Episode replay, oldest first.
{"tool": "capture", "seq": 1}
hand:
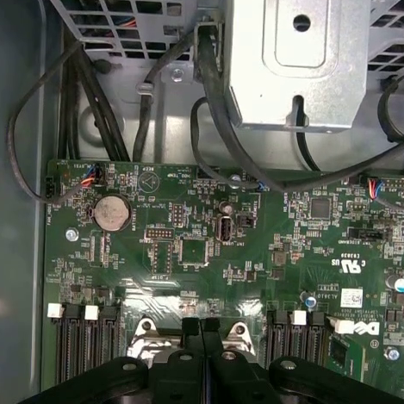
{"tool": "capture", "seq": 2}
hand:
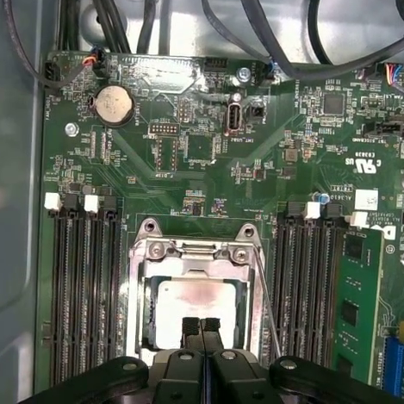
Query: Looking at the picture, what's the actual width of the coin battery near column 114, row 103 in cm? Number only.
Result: 2.2
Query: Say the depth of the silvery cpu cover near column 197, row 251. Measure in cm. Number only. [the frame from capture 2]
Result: 18.8
